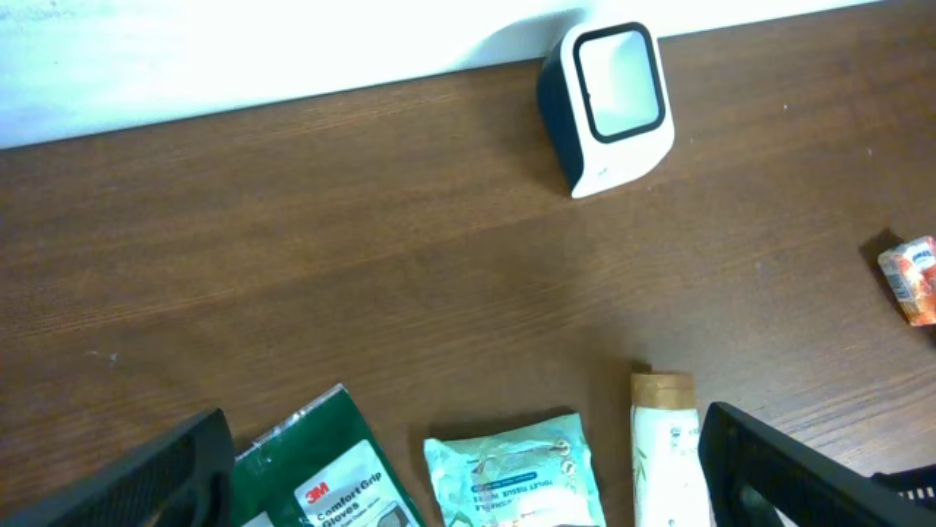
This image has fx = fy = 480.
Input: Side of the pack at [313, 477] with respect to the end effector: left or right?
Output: left
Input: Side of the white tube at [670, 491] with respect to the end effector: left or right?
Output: right
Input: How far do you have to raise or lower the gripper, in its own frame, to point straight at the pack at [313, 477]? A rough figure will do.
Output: down by 210 millimeters
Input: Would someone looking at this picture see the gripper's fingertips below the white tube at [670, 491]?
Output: no
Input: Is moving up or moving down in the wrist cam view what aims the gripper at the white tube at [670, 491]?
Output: down
